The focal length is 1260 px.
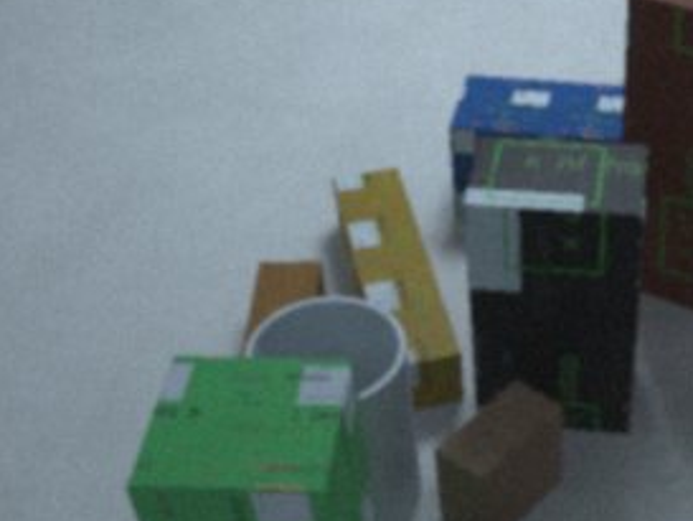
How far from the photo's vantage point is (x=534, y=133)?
0.81m

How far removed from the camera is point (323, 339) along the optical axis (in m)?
0.67

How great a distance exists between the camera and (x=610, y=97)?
830 mm

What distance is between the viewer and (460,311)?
79.6 centimetres

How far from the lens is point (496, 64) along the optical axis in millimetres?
1017
